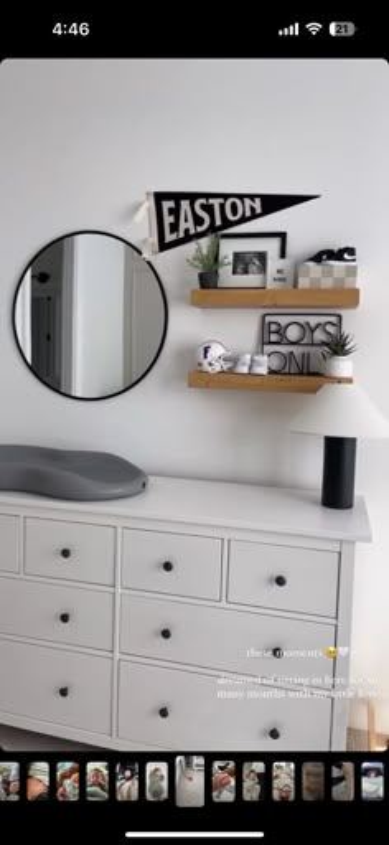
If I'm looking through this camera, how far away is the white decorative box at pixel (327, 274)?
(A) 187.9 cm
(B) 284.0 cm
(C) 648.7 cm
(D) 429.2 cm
(B)
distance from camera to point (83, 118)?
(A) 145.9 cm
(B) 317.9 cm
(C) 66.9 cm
(B)
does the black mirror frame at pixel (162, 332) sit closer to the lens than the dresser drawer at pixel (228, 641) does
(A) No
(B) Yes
(A)
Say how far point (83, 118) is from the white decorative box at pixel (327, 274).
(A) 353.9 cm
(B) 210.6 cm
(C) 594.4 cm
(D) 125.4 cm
(D)
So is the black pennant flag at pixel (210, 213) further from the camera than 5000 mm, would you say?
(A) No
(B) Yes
(A)
